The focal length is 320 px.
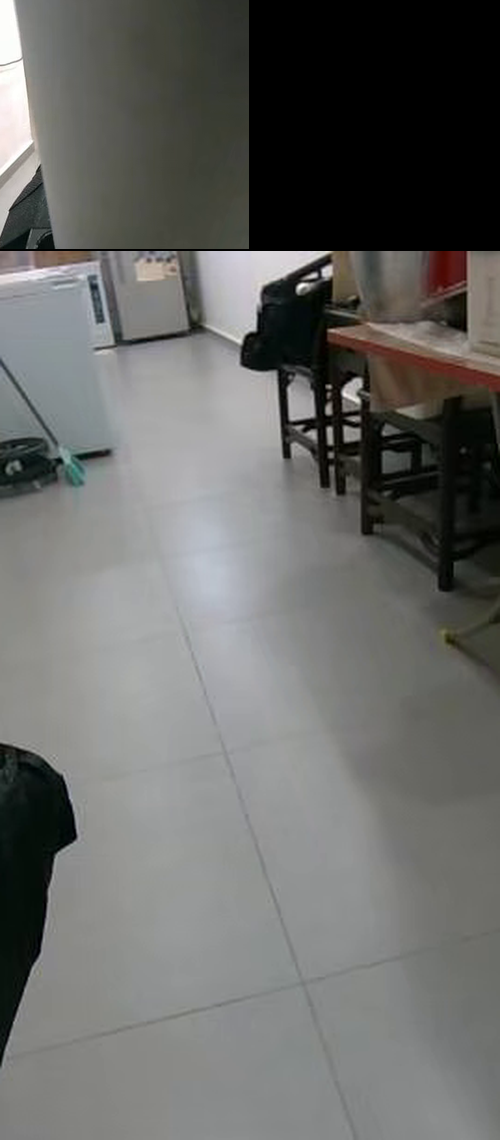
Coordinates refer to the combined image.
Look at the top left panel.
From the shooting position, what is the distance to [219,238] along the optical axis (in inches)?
2.56

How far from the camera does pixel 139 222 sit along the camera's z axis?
64mm

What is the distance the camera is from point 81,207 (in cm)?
6.7

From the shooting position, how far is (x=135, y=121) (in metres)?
0.054

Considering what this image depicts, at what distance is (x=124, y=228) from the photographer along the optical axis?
0.066 metres

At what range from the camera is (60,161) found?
0.209ft

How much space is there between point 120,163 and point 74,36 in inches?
0.94

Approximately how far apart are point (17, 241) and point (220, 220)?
4.4 centimetres

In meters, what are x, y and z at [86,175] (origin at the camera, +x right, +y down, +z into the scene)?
(-0.008, 0.010, 0.062)

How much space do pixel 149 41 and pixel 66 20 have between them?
0.014 m

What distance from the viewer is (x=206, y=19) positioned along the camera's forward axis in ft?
0.159

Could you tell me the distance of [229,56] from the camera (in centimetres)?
5.0

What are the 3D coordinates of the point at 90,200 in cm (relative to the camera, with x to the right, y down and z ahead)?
(-0.7, 1.5, 6.4)

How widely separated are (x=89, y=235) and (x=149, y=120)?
31 mm
